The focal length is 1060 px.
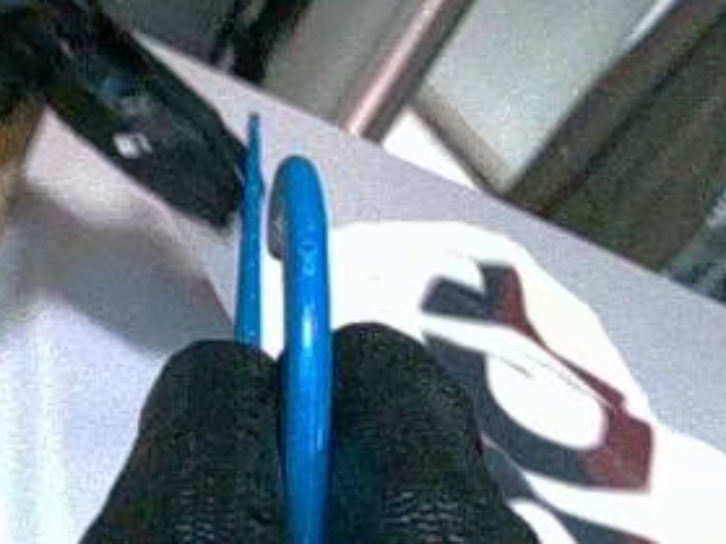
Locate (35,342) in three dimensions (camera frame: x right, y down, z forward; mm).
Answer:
(-104, 22, 321)

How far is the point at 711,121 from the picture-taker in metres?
1.348

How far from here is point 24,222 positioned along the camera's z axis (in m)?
0.366

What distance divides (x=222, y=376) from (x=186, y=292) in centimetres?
31.1

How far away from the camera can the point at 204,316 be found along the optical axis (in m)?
0.380

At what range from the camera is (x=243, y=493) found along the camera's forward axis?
6.7cm

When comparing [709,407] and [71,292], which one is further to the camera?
[709,407]

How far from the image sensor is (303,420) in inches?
3.06

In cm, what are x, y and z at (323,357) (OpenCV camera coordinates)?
(-0.3, 0.7, 8.2)

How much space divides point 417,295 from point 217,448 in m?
0.385

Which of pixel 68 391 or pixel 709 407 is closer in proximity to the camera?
pixel 68 391

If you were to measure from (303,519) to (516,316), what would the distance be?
41.2cm

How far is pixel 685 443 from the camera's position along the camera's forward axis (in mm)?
455

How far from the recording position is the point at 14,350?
12.36 inches

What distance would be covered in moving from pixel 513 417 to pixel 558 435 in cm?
1.9

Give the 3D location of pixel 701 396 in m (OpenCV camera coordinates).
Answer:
(0.167, 0.063, 0.559)

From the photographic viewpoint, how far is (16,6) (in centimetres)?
27.1

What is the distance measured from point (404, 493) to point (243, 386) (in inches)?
0.63

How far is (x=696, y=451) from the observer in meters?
0.454

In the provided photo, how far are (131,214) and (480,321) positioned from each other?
15.8cm
